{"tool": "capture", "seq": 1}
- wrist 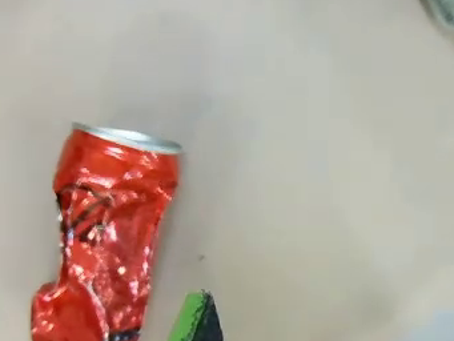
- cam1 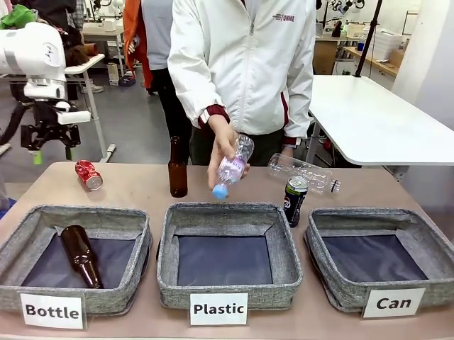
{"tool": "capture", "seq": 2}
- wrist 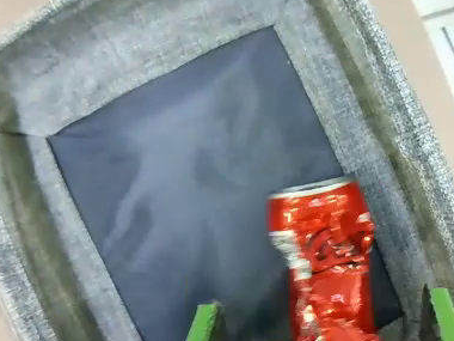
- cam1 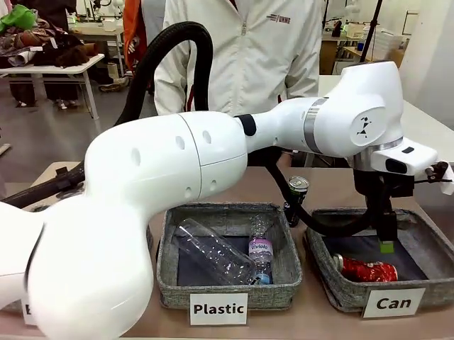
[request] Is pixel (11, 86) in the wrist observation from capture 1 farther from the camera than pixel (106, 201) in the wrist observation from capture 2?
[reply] No.
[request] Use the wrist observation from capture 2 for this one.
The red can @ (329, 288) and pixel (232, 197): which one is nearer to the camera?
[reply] The red can @ (329, 288).
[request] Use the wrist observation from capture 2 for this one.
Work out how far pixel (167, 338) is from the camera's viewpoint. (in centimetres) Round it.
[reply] 26 cm.
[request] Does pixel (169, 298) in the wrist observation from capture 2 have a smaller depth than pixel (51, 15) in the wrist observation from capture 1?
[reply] No.
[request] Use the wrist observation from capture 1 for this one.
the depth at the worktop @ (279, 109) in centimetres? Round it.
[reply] 25 cm.
